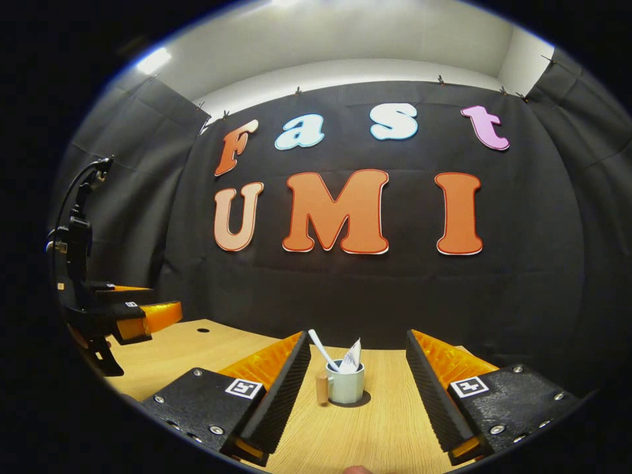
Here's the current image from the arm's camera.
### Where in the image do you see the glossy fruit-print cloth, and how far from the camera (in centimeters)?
I don't see a glossy fruit-print cloth.

